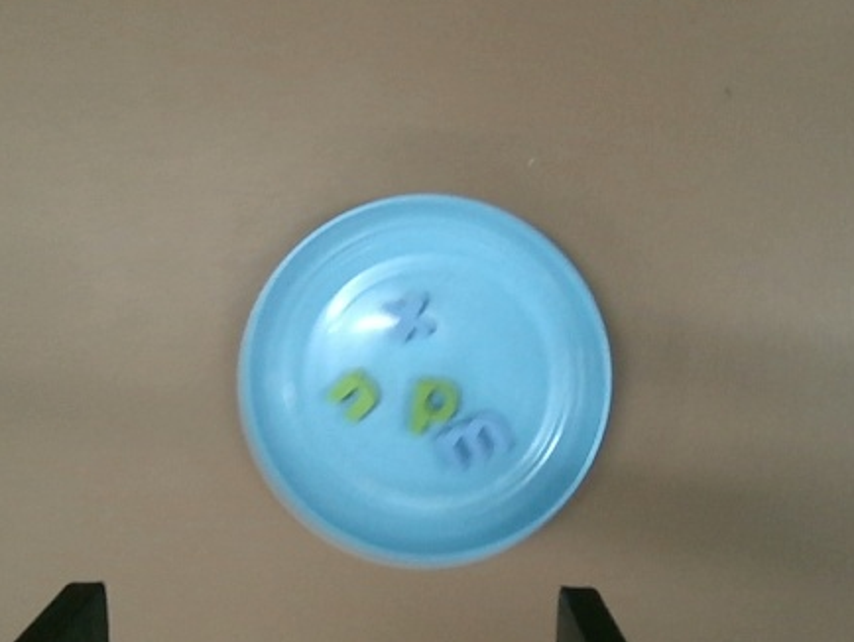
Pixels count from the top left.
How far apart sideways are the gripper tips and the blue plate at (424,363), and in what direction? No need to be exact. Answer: I'd say 3 cm to the right.
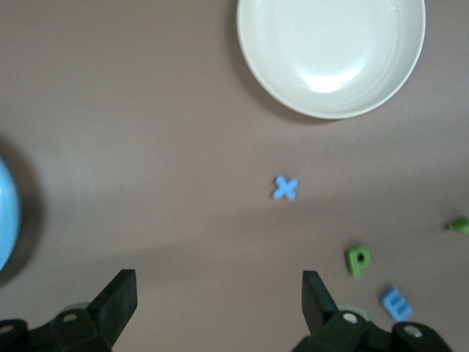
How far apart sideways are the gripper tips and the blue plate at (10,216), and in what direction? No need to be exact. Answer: I'd say 22 cm to the left.
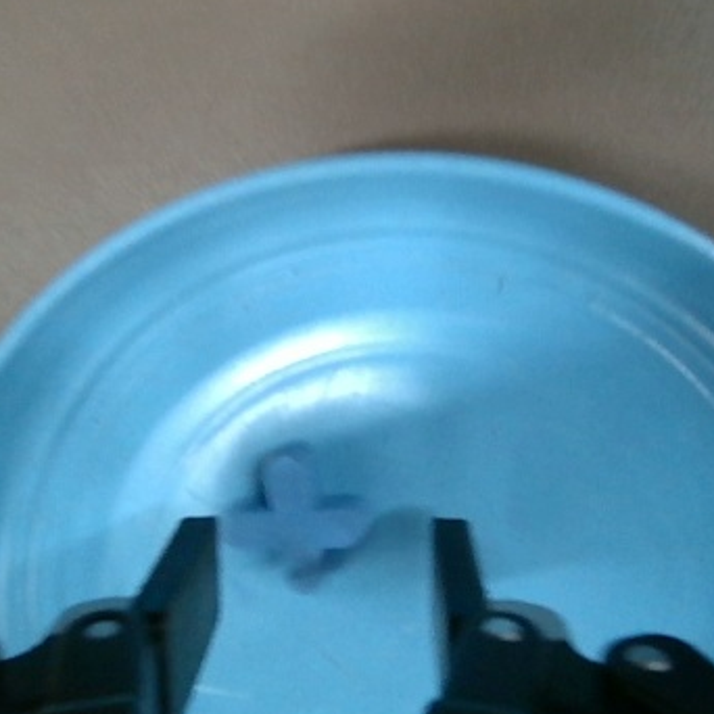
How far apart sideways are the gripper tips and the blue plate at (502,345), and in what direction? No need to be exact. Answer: I'd say 4 cm to the right.
